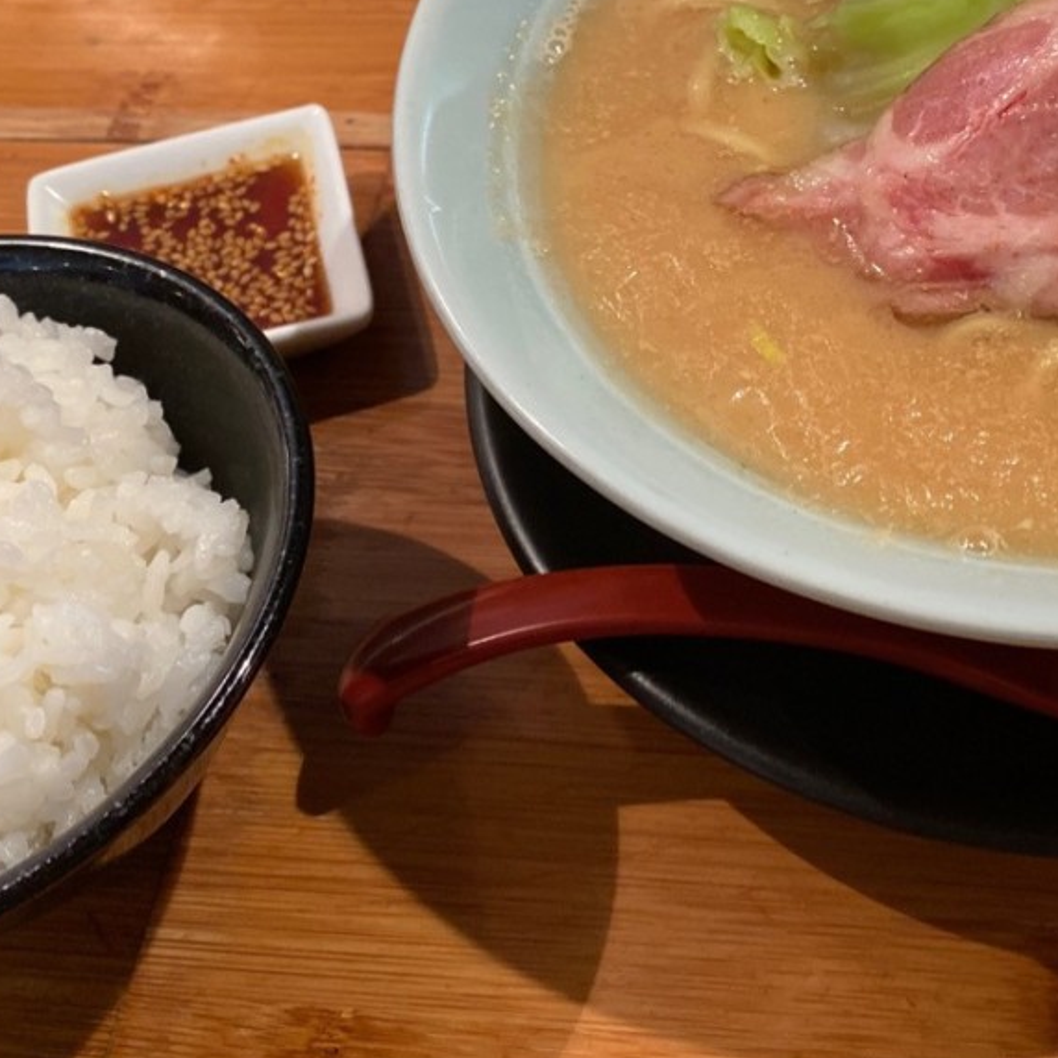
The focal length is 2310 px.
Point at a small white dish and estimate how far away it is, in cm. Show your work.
Pixel: (213, 156)
Edge pixels: (47, 169), (361, 241)
Size in pixels = sqrt((361 - 47)**2 + (241 - 169)**2) = 322 px
Actual size ~ 9.2 cm
Distance from the camera = focal length * actual size / size in pixels = 2310 * 9.2 / 322 = 66.0 cm
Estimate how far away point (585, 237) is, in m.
0.579
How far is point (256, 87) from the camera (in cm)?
70.6
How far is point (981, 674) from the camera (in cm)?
51.8
